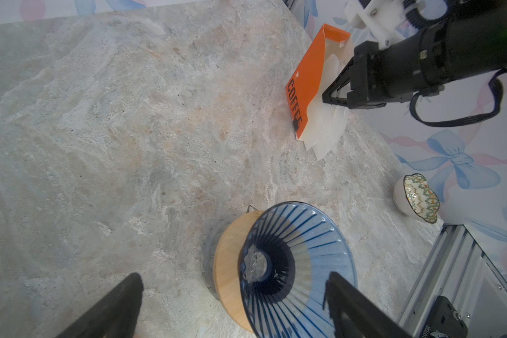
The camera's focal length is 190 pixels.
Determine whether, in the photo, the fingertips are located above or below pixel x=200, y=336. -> above
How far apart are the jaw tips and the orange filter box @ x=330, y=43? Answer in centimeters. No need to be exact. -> 38 cm
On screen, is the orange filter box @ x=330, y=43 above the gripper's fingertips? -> yes
